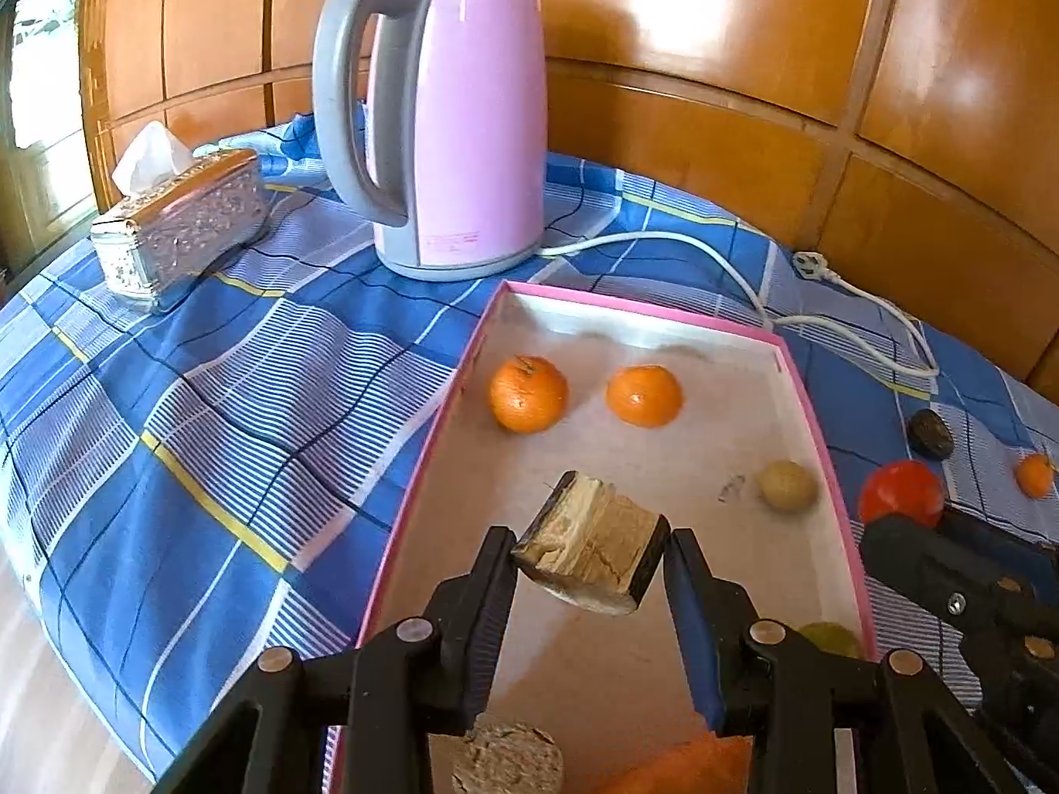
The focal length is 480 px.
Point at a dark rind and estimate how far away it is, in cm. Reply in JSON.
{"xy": [593, 540], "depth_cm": 10.5}
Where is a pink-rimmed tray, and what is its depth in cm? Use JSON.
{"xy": [639, 317], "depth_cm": 29.5}
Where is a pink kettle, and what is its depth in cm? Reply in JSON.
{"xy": [445, 116], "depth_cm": 24.9}
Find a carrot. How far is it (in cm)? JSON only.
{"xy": [639, 793], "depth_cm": 11.1}
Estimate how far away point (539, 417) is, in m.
0.223
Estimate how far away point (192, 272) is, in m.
0.304
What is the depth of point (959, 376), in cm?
37.5
